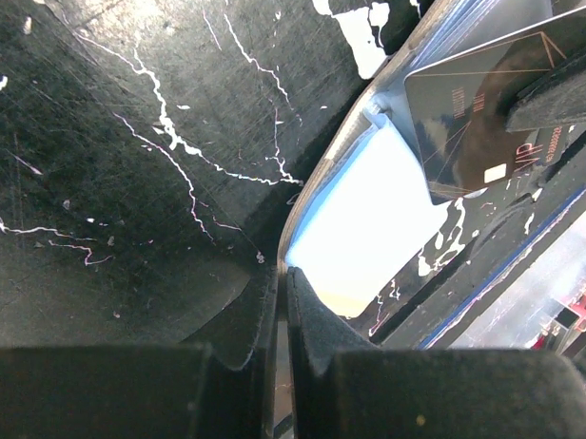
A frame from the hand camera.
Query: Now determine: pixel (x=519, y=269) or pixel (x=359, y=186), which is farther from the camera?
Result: pixel (x=519, y=269)
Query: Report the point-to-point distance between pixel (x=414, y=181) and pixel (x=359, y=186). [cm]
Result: 3.0 centimetres
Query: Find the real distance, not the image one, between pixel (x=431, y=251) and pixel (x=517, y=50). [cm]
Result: 14.1 centimetres
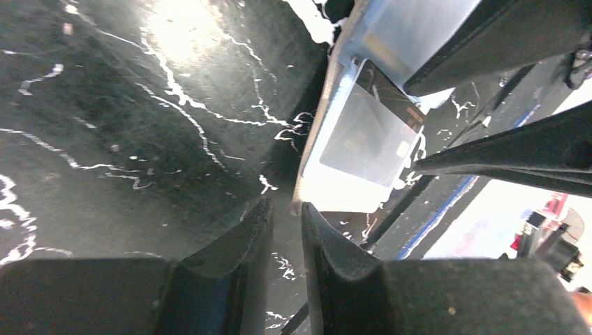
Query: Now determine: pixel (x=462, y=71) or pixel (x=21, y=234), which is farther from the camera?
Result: pixel (x=462, y=71)
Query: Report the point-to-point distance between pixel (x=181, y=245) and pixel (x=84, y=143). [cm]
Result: 6.8 centimetres
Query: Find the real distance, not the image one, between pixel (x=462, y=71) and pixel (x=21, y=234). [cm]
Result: 19.7 centimetres
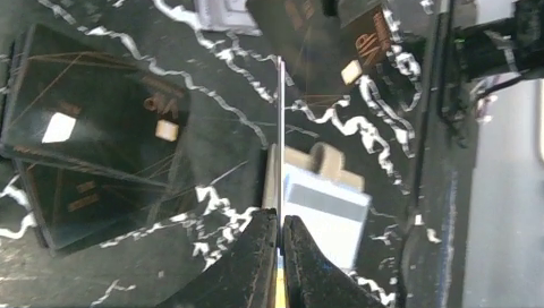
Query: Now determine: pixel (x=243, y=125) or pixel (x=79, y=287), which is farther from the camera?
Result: pixel (x=243, y=125)
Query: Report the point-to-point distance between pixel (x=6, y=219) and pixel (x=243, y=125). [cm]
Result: 14.8 centimetres
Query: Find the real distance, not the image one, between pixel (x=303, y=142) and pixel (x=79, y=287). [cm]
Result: 18.4 centimetres
